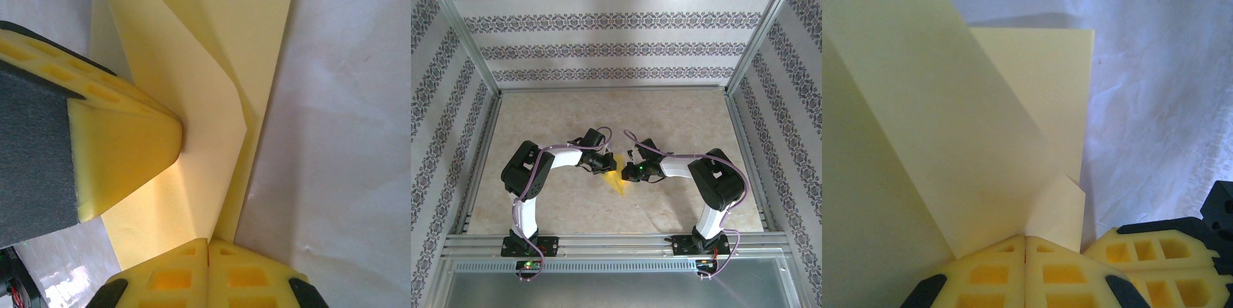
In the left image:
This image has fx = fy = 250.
> Looking at this wrist-camera photo, should the end effector go up or down to be pointed right at the paper at (212,96)?
(A) down
(B) up
(B)
> Along the approach axis only, how far from the fingertips to the paper at (212,96)?
(A) 22 mm
(B) 12 mm
(B)
